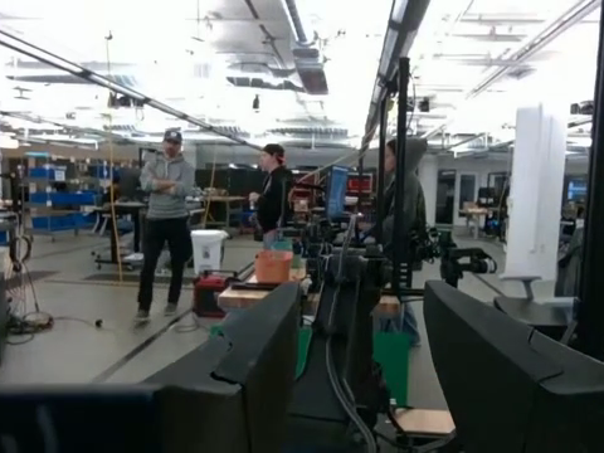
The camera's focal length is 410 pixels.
The additional distance from the camera to the spot at 453,190, beyond the spot at 536,248, is 0.9 m.
The z-distance from the camera to the spot at 477,97 is 4.8 m.
From the lens, the spot at 351,414 is about 0.3 m away.
The camera sees the spot at 436,423 at a depth of 0.8 m.
The picture puts the spot at 556,20 at a depth of 3.7 m.
